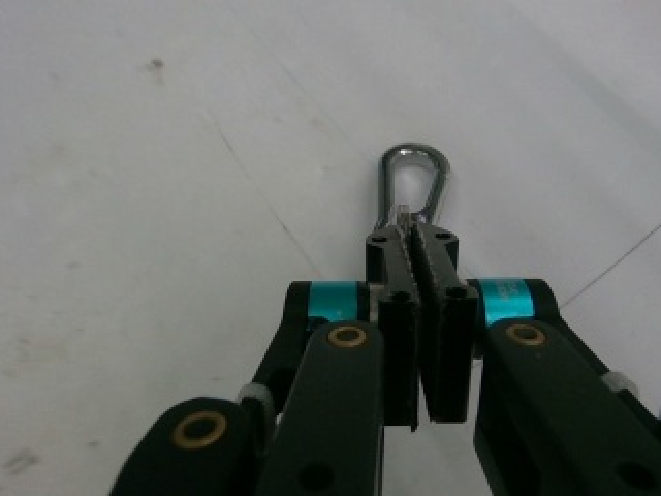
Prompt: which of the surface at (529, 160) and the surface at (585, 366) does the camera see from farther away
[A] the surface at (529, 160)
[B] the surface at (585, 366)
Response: [A] the surface at (529, 160)

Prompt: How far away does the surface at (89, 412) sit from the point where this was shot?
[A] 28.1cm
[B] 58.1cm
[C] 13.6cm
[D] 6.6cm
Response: [C] 13.6cm

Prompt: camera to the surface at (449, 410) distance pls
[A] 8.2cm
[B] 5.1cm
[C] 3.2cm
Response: [A] 8.2cm

